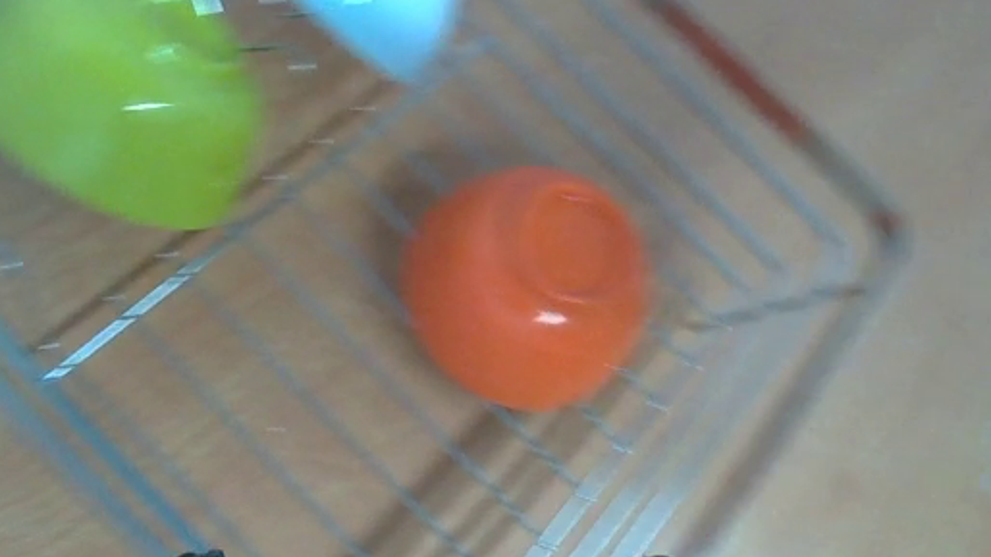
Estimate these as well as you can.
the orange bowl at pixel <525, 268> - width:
4.1 inches
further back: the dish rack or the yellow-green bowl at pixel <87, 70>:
The dish rack
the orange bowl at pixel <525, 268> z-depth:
11.9 inches
